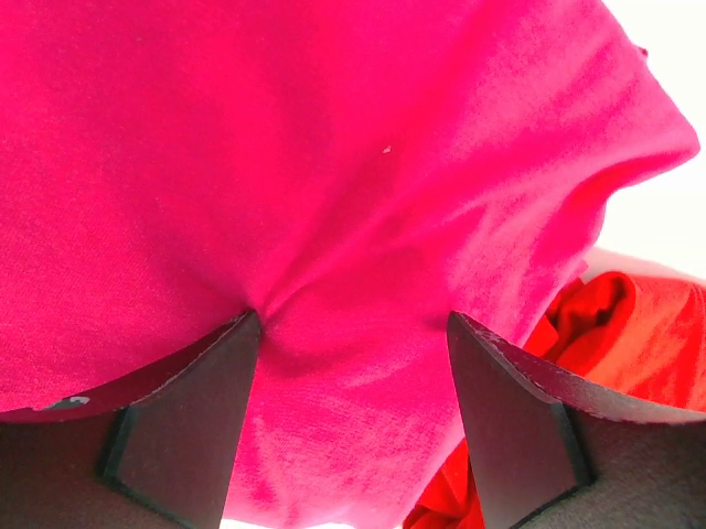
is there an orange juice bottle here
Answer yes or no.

no

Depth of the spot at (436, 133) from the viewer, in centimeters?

12.7

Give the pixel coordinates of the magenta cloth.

(331, 165)

